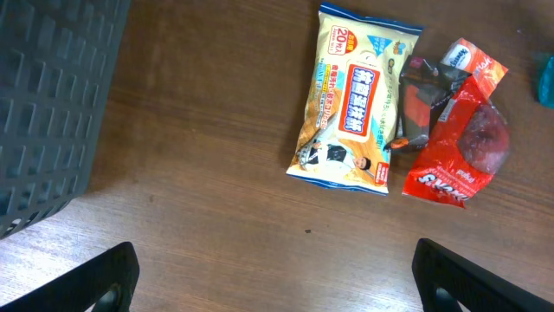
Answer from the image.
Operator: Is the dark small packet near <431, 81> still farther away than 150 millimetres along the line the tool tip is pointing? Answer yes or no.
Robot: Yes
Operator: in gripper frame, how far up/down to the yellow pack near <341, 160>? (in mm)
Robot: Down 86 millimetres
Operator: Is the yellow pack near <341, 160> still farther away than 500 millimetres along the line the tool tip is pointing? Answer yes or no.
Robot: No
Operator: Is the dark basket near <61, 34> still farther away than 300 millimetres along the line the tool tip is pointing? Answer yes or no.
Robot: No
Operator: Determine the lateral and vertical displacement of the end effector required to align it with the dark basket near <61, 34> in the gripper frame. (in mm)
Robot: Left 195 millimetres, up 61 millimetres
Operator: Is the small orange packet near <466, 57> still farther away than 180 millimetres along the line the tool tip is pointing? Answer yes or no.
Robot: Yes
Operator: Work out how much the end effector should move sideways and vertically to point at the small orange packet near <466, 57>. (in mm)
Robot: Right 241 millimetres, up 29 millimetres
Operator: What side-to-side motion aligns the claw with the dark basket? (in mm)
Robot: Left 195 millimetres
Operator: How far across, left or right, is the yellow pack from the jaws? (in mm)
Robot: Right 79 millimetres
